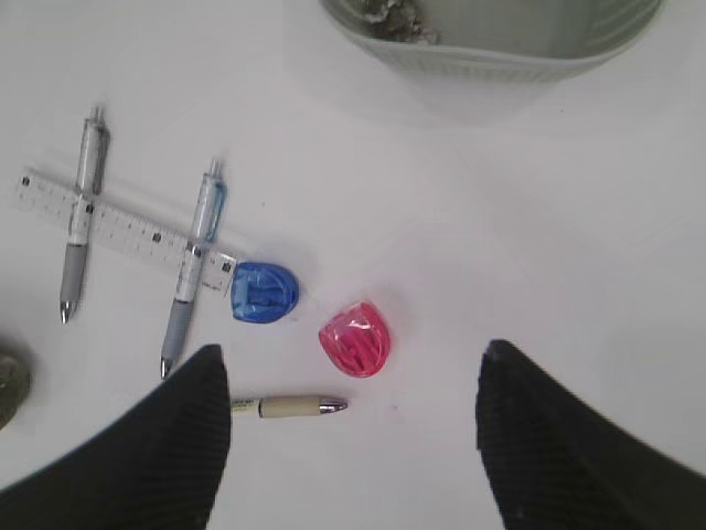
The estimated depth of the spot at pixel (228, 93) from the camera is 344 millimeters.
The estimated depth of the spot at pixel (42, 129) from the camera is 369 millimeters.
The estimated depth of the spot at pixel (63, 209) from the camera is 363 millimeters.
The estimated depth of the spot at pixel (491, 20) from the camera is 309 millimeters.
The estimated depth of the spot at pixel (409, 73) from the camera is 321 millimeters.
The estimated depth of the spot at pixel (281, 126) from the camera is 338 millimeters.
